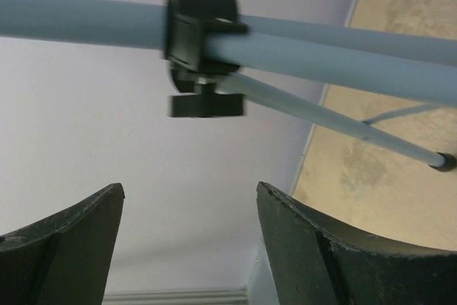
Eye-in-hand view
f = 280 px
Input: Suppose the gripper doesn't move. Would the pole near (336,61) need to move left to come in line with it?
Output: Yes.
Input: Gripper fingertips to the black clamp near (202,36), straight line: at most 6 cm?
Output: No.
